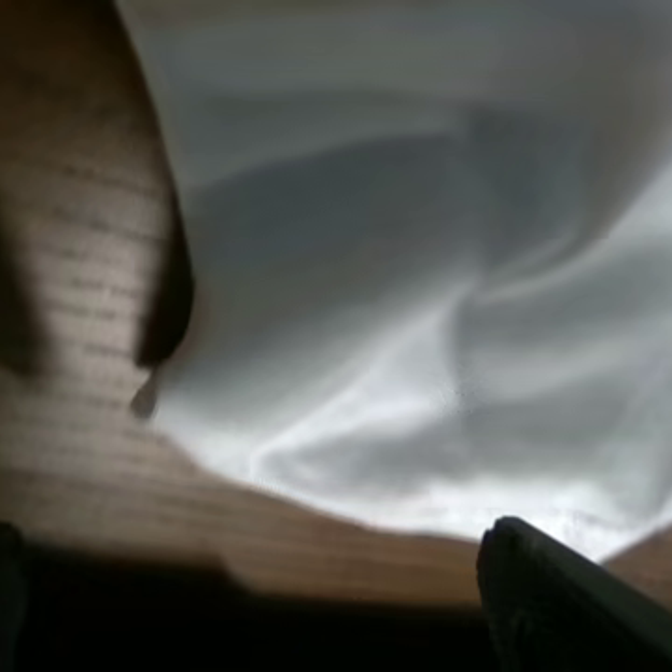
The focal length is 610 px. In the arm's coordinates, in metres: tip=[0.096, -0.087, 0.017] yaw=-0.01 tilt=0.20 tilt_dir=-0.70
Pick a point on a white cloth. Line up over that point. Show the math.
White cloth: at (514, 193)
Where the gripper would land: (236, 473)
Offset right in the picture ≈ 0.046 m
Offset up in the picture ≈ 0.047 m
Picture right, in the arm's axes = (cos(yaw), sin(yaw)) = (cos(-0.01), sin(-0.01)) = (1.000, -0.010)
Picture up, in the arm's axes = (-sin(yaw), cos(yaw)) = (0.010, 1.000)
Move = offset right · picture right + offset up · picture up = 0.046 · (1.000, -0.010) + 0.047 · (0.010, 1.000) = (0.046, 0.047) m
Goal = tip + move = (0.096, -0.087) + (0.046, 0.047) = (0.142, -0.040) m
Distance to move = √(0.046² + 0.047²) = 0.066 m
Lined up before the move (within 0.02 m)? 0.066 ≥ 0.02, so no
